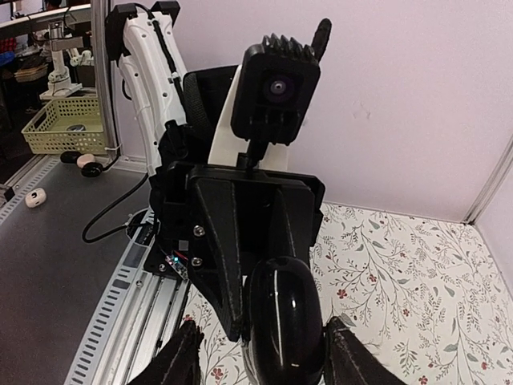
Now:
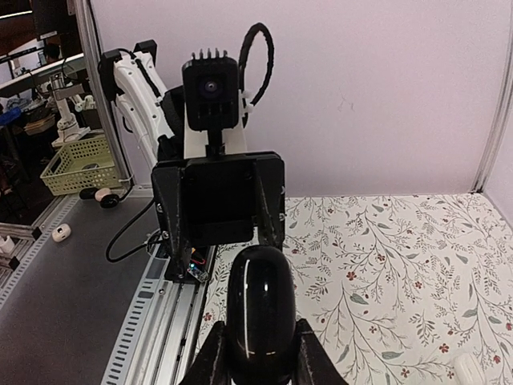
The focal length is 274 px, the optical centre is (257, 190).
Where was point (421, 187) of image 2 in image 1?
[417, 209]
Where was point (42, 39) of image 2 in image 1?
out of view
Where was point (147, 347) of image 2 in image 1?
[118, 345]
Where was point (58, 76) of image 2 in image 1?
[58, 25]
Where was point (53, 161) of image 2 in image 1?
[38, 116]
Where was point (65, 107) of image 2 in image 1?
[60, 59]
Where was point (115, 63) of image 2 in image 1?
[128, 21]
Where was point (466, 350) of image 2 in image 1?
[443, 384]
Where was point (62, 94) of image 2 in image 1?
[59, 45]
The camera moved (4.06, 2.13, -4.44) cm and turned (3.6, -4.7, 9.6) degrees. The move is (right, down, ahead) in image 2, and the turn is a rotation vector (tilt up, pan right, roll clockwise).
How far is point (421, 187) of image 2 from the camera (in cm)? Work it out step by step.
Same point in image 1: (417, 209)
Lens distortion: too large to triangulate
Depth ~ 66.7 cm
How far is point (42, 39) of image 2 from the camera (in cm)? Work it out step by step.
Same point in image 1: out of view, so can't triangulate
Depth ~ 49.2 cm
